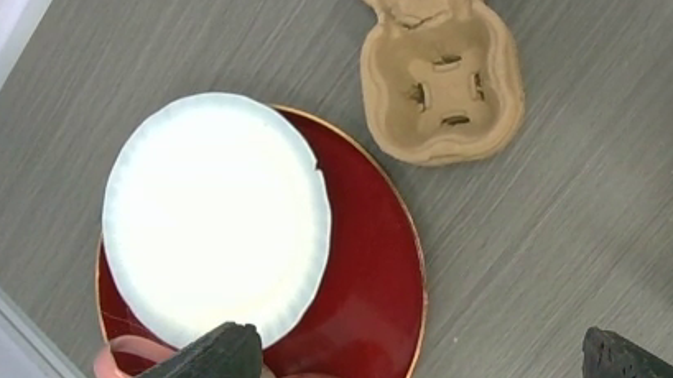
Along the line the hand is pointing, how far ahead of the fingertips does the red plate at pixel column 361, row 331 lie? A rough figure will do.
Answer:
206 mm
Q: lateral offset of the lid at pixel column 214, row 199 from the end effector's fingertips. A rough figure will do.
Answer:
175 mm to the left
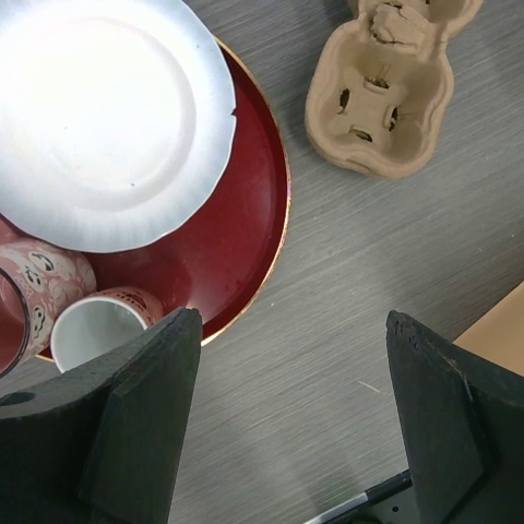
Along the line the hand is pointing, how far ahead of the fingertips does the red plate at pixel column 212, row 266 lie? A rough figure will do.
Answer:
160 mm
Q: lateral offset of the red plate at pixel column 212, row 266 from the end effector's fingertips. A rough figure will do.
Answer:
75 mm to the left
